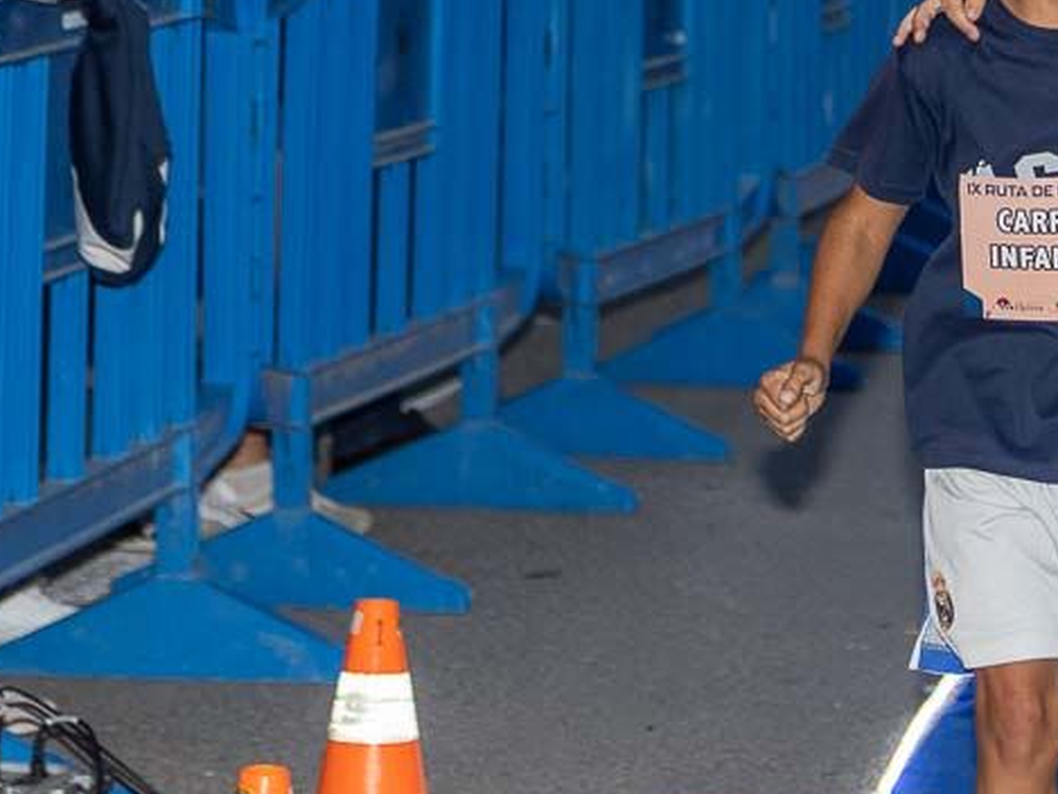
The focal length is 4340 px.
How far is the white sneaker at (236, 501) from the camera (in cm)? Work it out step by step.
Edges: (233, 464), (233, 530)
Real size across the view ≈ 14.0 cm
Size in pixels = 530 - 464 = 66 px
Distance = focal length × real size / size in pixels = 4340 × 14.0 / 66 = 920.6 cm
